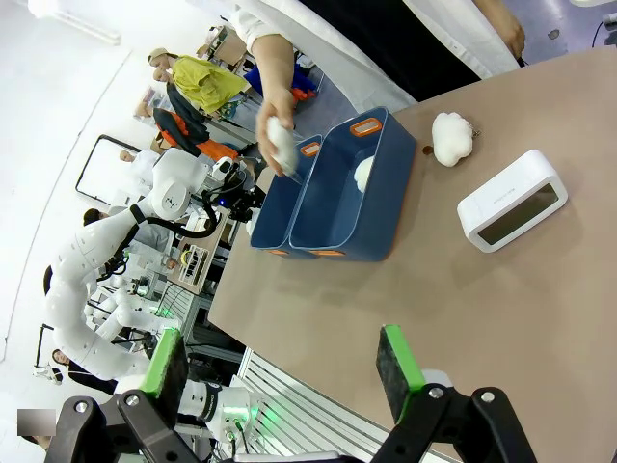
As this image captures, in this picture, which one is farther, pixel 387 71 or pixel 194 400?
pixel 194 400

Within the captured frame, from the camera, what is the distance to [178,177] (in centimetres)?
81.2

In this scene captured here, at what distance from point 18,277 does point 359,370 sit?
473.3 cm

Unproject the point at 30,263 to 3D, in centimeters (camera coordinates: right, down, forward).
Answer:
(-358.9, 33.1, 345.2)

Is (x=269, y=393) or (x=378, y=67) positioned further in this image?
(x=269, y=393)

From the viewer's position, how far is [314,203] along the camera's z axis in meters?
0.716

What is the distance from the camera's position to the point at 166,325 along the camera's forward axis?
80.17 inches

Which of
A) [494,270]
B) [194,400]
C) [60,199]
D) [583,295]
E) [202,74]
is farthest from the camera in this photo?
[60,199]

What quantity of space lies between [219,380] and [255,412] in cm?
179.7

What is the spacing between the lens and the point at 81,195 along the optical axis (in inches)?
156.56

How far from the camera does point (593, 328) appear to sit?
0.876 ft

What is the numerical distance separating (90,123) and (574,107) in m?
5.247

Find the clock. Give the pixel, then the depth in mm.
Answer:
(511, 206), 347 mm

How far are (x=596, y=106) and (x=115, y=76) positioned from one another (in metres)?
5.552

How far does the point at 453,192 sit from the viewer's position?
1.674 feet

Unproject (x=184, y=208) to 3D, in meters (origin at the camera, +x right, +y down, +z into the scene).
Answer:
(-0.310, -0.073, 0.826)

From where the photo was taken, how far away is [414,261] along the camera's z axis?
0.525 meters

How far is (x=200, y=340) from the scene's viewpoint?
2.184m
